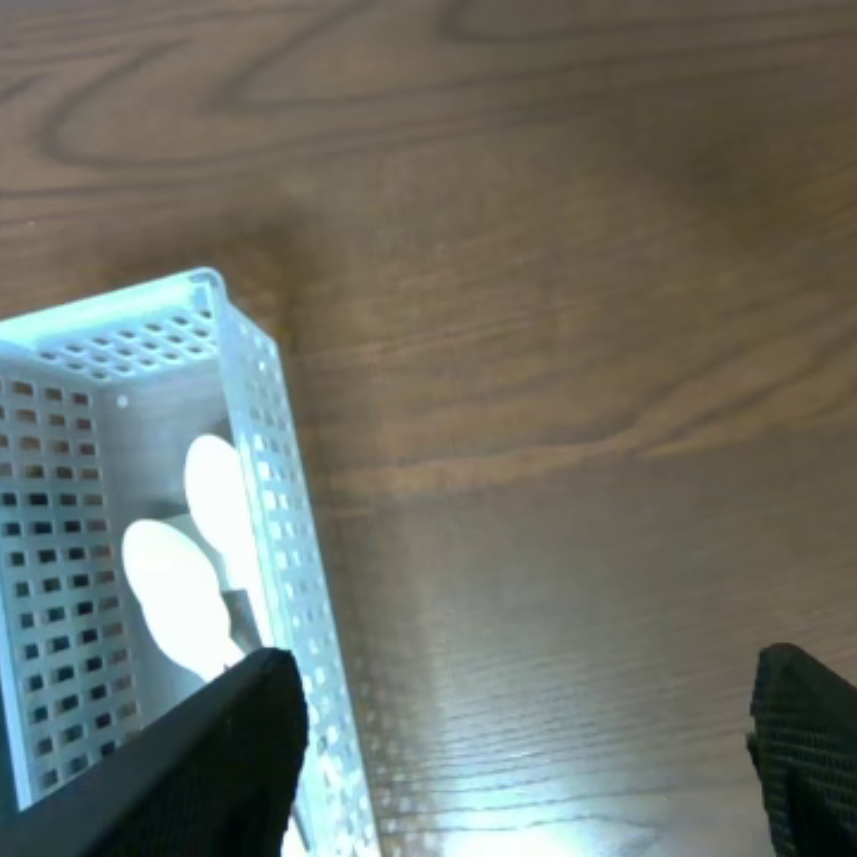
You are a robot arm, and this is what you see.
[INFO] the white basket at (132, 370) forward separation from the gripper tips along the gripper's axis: 310mm
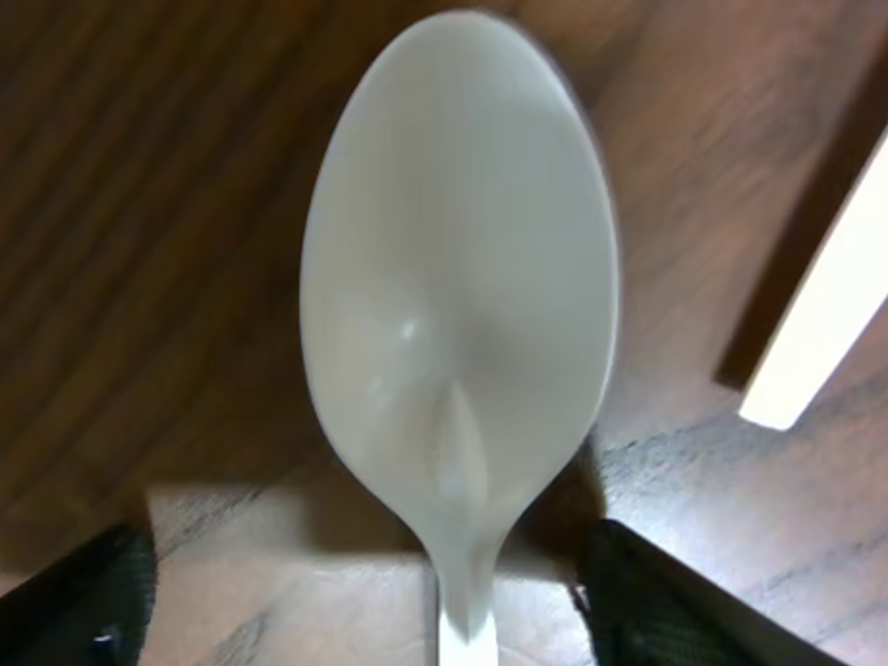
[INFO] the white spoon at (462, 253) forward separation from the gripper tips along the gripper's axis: 6mm
